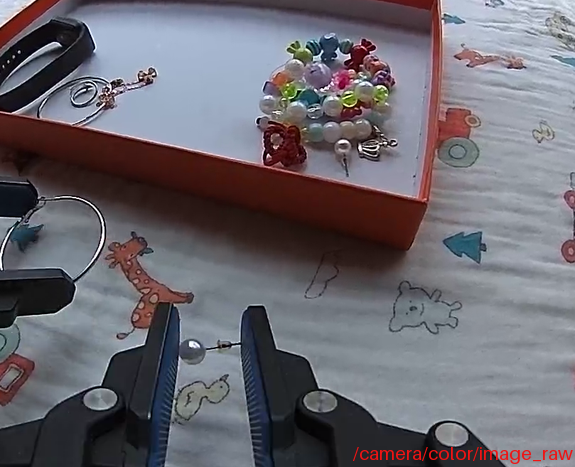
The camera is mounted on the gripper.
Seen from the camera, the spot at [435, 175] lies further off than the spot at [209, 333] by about 4.3 cm.
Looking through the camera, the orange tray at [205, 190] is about 17.8 cm away.
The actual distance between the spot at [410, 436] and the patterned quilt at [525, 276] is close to 11.1 cm.
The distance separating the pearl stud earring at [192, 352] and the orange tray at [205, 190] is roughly 6.8 cm.
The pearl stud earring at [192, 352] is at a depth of 14.4 cm.
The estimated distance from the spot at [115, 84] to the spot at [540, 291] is 24.7 cm.
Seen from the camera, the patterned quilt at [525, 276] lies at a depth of 16.0 cm.
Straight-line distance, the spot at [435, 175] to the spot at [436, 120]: 2.9 cm.
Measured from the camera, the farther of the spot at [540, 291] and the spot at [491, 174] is the spot at [491, 174].
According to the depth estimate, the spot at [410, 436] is 8.0 cm from the camera.
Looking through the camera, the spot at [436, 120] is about 17.3 cm away.
